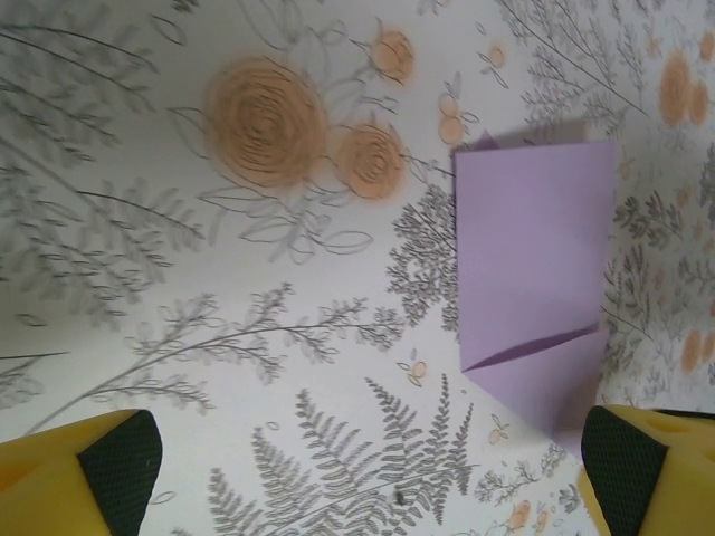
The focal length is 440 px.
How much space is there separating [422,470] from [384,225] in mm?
116

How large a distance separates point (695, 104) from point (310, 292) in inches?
12.85

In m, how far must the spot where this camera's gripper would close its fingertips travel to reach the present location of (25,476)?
0.061

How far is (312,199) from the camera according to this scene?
149 mm

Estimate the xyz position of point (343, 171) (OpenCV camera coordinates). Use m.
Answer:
(-0.006, -0.035, 0.155)

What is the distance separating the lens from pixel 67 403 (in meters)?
0.117

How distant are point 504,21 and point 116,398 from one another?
20.8 cm

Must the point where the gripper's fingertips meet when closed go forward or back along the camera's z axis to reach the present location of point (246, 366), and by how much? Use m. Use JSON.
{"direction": "forward", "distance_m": 0.050}

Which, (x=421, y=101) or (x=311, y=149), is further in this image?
(x=421, y=101)

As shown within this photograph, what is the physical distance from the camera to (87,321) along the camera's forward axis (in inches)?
4.59

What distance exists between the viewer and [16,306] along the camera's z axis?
0.353ft

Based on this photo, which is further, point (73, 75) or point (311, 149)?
point (311, 149)

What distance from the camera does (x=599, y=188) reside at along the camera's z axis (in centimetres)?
24.8

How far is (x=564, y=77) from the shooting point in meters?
0.219

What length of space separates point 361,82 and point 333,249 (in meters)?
0.060

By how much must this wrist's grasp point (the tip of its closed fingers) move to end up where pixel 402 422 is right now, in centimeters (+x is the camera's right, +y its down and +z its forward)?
(1.6, 3.2, 9.4)

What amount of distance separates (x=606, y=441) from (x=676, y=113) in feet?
0.990

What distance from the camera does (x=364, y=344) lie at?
0.171 m

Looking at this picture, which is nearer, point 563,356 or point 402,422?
point 402,422

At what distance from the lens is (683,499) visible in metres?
0.066

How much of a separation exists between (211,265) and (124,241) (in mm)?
25

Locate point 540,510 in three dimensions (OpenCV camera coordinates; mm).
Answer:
(110, 149, 265)

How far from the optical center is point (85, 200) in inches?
4.43

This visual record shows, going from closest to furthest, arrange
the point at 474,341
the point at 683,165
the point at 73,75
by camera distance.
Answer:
the point at 73,75 → the point at 474,341 → the point at 683,165

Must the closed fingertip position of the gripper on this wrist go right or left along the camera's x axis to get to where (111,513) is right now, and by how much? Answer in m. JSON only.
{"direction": "left", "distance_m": 0.047}

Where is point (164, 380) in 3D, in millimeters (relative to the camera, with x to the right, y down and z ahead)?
(-59, 34, 130)

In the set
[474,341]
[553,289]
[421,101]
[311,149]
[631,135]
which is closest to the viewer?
[311,149]
